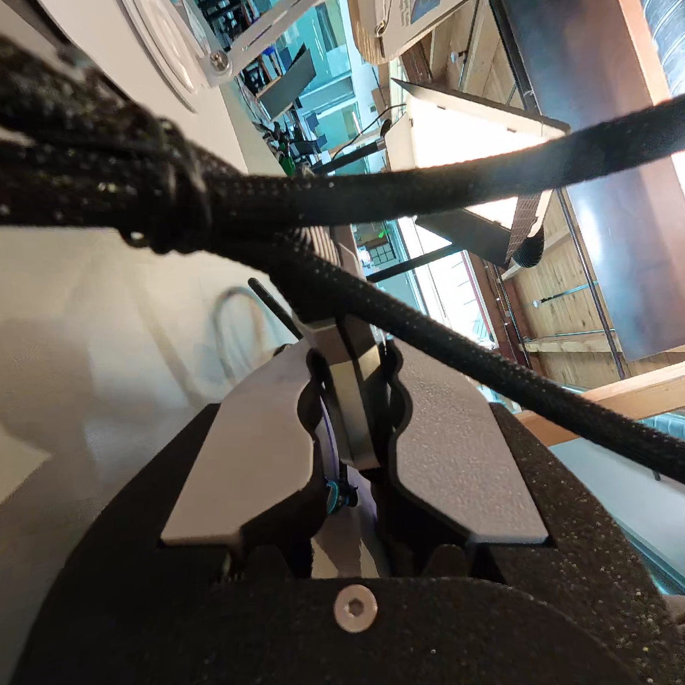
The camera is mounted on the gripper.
Seen from the camera, the spot at pixel (684, 282) lies at a depth of 1.86 meters.
From the spot at pixel (644, 549) to the spot at pixel (684, 282) it is 1.86 meters.
In camera coordinates, the spot at pixel (304, 662) has a depth of 0.04 meters.
In camera coordinates, the spot at pixel (411, 482) has a depth of 0.07 meters.
The distance from the camera to the spot at pixel (275, 151) comes out to 2.73 meters.
The 3D distance between the spot at pixel (275, 151) and the spot at pixel (384, 74) comes to 3.45 meters.
The spot at pixel (644, 549) and the spot at pixel (174, 621) differ in depth, and the closer of them is the spot at pixel (174, 621).
